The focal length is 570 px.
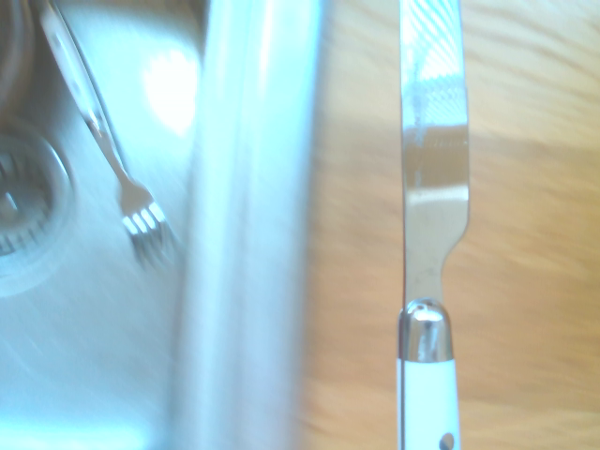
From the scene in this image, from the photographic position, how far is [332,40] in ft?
0.703

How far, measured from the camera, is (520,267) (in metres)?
0.211

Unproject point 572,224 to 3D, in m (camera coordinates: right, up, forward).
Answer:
(0.100, -0.002, 0.212)

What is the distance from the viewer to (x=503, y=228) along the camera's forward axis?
0.695 ft

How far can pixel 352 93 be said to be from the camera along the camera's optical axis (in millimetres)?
214

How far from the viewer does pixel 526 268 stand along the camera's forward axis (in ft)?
0.694

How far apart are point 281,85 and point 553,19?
10.5 cm

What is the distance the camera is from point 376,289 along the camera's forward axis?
211mm

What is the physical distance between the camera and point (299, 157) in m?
0.212

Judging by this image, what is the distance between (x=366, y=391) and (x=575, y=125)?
0.126m

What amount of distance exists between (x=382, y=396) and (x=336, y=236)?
2.39 inches

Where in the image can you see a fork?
(137, 199)

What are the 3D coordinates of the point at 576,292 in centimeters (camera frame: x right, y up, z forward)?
(10.1, -2.7, 21.1)

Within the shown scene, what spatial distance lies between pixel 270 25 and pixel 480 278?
12.2 cm

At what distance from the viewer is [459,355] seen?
0.689 feet
